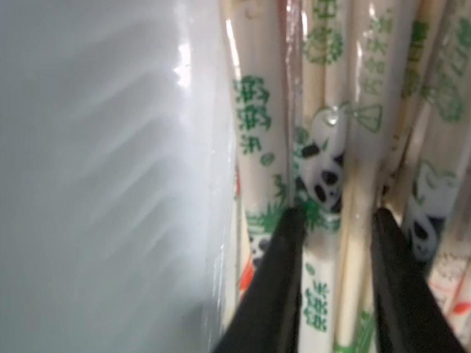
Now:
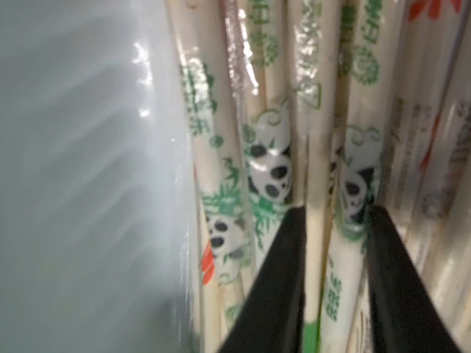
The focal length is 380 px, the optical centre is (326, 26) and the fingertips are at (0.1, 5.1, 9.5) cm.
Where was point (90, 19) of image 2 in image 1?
[128, 23]
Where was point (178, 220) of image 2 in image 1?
[215, 232]
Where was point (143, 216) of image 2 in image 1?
[175, 224]
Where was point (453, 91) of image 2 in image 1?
out of view
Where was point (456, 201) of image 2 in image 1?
out of view
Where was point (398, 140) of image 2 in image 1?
[469, 172]
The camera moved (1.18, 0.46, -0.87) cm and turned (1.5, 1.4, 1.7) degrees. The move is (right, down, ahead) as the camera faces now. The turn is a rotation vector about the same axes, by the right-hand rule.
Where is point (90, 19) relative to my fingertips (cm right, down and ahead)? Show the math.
Match in image 1: (128, 23)
Lens distortion: small
Corrected for the turn = (128, 23) rotated by (-1.5, -1.4, -1.7) degrees = (116, 39)
Disparity in x = 116 - 90 = 26 px
Pixels from centre = 116 - 326 = -210 px
Depth = (focal length × move right - pixels from centre × move ahead) / disparity = (380 × 1.18 - (-210) × (-0.87)) / 26 = (448.4 - 182.7) / 26 = 265.7 / 26 = 10.2 cm
Right of the camera = (x - centre x) × depth / focal length = (90 - 326) × 10.2 / 380 = -6.3 cm
Down from the camera = (y - centre y) × depth / focal length = (19 - 26) × 10.2 / 380 = -0.2 cm
From the fingertips = (right, down, depth) - fingertips = (-6.3, -0.2, 10.2) - (0.1, 5.1, 9.5) = (-6.4, -5.3, 0.7) cm
Would the fingertips close on that exact spot? no
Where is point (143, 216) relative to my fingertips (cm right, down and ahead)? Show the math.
Match in image 1: (175, 224)
Lens distortion: small
Corrected for the turn = (175, 224) rotated by (-1.5, -1.4, -1.7) degrees = (168, 244)
Disparity in y = 244 - 216 = 28 px
Pixels from centre = 244 - 26 = 218 px
Depth = (focal length × move down - pixels from centre × move ahead) / disparity = (380 × 0.46 - 218 × (-0.87)) / 28 = (174.8 - (-189.66)) / 28 = 364.46 / 28 = 13.0 cm
Right of the camera ≈ -6.3 cm
Down from the camera ≈ 6.1 cm
From the fingertips = (right, down, depth) - fingertips = (-6.3, 6.1, 13.0) - (0.1, 5.1, 9.5) = (-6.4, 1.0, 3.5) cm
Would the fingertips close on that exact spot? no
